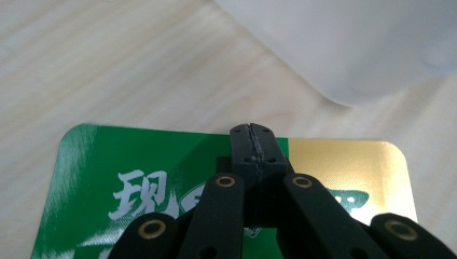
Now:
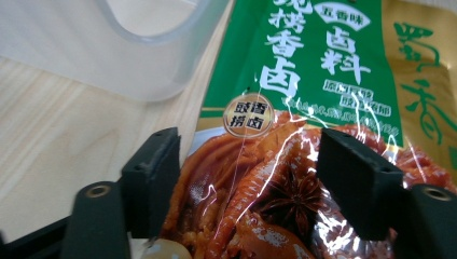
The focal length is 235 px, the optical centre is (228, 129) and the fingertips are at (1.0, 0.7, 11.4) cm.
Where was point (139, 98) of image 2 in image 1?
[321, 90]
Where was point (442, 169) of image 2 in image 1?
out of view
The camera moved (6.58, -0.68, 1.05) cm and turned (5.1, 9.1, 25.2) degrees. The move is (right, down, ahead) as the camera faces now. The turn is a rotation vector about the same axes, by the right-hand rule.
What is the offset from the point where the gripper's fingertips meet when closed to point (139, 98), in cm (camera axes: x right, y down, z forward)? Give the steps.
Match in image 1: (321, 90)
Lens distortion: small
With the camera's turn undone = (321, 90) rotated by (-5.1, -9.1, -25.2) degrees = (261, 86)
Disparity in x = 261 - 139 = 122 px
Pixels from centre = 261 - 228 = 33 px
Depth = (focal length * move right - pixels from centre * move ahead) / disparity = (235 * 6.58 - 33 * 1.05) / 122 = (1546.3 - 34.65) / 122 = 1511.65 / 122 = 12.4 cm
Right of the camera = (x - centre x) * depth / focal length = (139 - 228) * 12.4 / 235 = -4.7 cm
Down from the camera = (y - centre y) * depth / focal length = (98 - 129) * 12.4 / 235 = -1.6 cm
From the fingertips = (right, down, depth) - fingertips = (-4.7, -1.6, 12.4) - (1.0, 0.7, 11.4) = (-5.7, -2.3, 1.0) cm
Between the fingers? no
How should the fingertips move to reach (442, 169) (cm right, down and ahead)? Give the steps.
Match in image 1: out of view, so can't triangulate
Depth by eye ~ 12.0 cm
Right of the camera = (x - centre x) * depth / focal length = (442 - 228) * 12.0 / 235 = 10.9 cm
Down from the camera = (y - centre y) * depth / focal length = (169 - 129) * 12.0 / 235 = 2.0 cm
From the fingertips = (right, down, depth) - fingertips = (10.9, 2.0, 12.0) - (1.0, 0.7, 11.4) = (9.9, 1.3, 0.6) cm
Between the fingers? no
